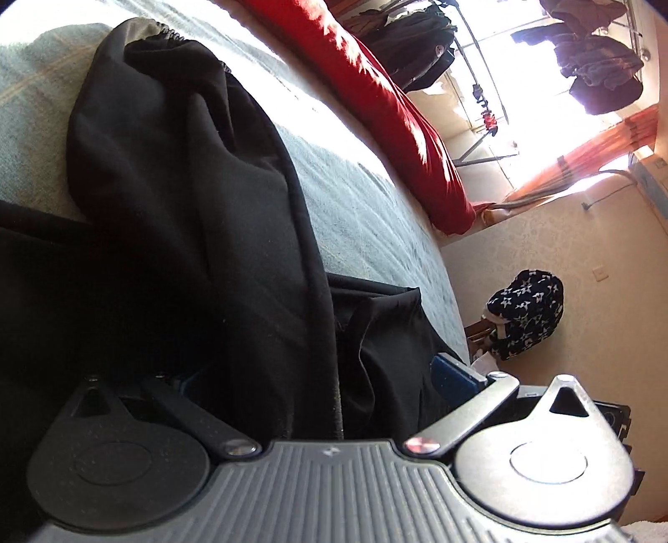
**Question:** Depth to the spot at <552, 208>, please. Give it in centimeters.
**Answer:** Around 161.1 centimeters.

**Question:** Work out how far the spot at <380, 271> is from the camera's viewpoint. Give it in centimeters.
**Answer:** Around 35.5 centimeters.

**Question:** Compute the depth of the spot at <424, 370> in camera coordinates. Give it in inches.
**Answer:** Around 12.3 inches.

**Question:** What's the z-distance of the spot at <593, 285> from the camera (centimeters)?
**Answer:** Around 128.8 centimeters.

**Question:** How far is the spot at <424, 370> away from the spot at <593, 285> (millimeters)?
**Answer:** Around 1703 millimeters.

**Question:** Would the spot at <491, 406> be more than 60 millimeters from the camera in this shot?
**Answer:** Yep.

